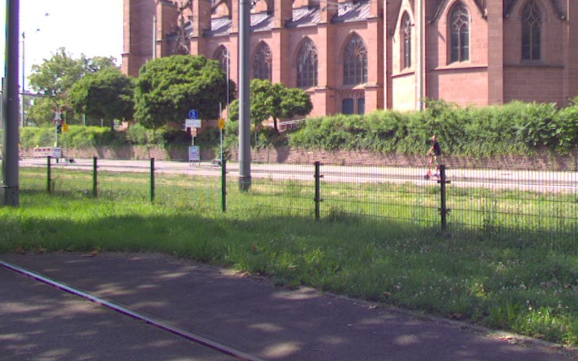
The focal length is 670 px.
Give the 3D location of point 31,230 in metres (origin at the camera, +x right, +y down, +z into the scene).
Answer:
(-3.91, 0.74, 10.91)

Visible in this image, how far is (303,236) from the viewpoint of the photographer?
406 inches

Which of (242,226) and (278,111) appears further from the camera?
(278,111)

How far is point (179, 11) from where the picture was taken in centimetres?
7506

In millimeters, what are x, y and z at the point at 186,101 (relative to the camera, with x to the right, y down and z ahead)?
(-7318, -5638, 49514)

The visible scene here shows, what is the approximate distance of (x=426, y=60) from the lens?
4187 cm

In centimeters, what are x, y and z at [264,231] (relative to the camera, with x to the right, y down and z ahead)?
(-36, 78, 1088)

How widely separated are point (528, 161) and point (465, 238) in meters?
23.9

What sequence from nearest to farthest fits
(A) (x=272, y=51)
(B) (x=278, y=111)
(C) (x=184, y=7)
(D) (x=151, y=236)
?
(D) (x=151, y=236)
(B) (x=278, y=111)
(A) (x=272, y=51)
(C) (x=184, y=7)

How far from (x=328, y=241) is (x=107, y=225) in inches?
156

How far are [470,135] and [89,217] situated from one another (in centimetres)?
2411

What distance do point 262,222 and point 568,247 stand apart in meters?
5.78

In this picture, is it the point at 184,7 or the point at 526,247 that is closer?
the point at 526,247

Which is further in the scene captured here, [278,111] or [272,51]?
[272,51]

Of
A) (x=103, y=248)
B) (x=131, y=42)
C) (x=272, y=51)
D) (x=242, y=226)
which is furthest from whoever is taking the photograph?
(x=131, y=42)

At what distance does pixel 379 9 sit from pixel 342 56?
5.39 meters

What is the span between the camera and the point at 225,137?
48922 mm

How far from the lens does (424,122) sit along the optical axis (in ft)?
118

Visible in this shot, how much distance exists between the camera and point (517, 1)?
39.3 metres

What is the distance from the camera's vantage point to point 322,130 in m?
41.1

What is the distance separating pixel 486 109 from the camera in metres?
33.5

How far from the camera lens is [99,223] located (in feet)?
40.0

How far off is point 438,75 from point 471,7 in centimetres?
462
